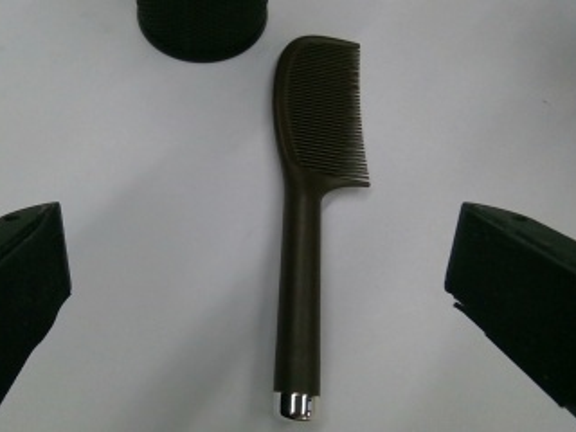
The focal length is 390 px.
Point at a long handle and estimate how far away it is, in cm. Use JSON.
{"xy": [297, 355], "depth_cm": 15.9}
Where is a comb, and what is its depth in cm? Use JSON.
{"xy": [317, 123], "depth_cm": 22.0}
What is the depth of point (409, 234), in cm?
20.2
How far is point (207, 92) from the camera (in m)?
0.23
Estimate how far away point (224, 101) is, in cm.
22.8
